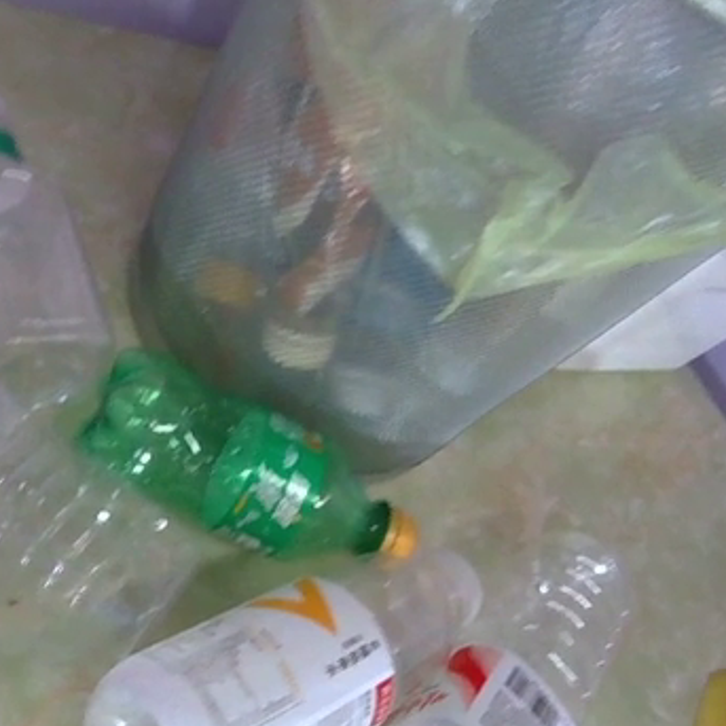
Q1. With the gripper fingers opening to 7 centimeters, is the green bottle near (x=227, y=462) narrow enough to fit between them? Yes or no?
A1. yes

Q2. Measured from the camera's view, what's the offset of the green bottle near (x=227, y=462) from the white-labelled bottle near (x=231, y=710) in left/right, up/down and forward/back? Give it in cm.
A2. left 0.7 centimeters / up 7.4 centimeters / forward 8.0 centimeters

